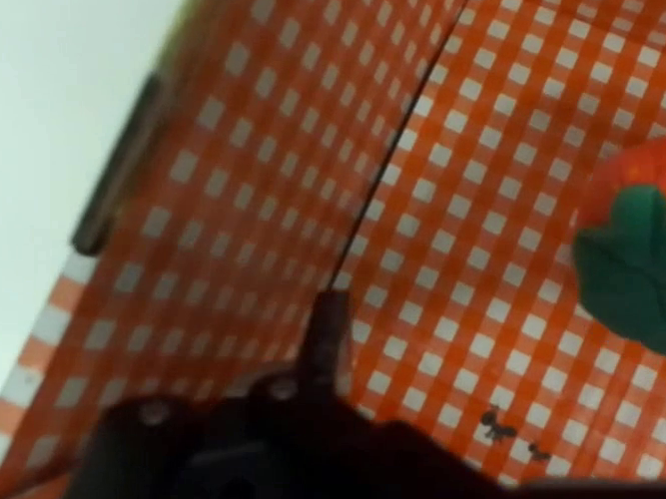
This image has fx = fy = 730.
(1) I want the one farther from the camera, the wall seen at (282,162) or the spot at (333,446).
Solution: Probably the wall seen at (282,162).
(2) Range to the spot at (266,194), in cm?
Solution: Somewhere near 15.9 cm.
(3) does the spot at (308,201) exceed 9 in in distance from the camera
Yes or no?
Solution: No
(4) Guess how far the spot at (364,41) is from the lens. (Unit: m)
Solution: Roughly 0.168 m from the viewpoint.
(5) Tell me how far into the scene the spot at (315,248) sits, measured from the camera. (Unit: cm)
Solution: Roughly 19.3 cm.
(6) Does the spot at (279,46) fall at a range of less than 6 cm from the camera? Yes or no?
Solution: No
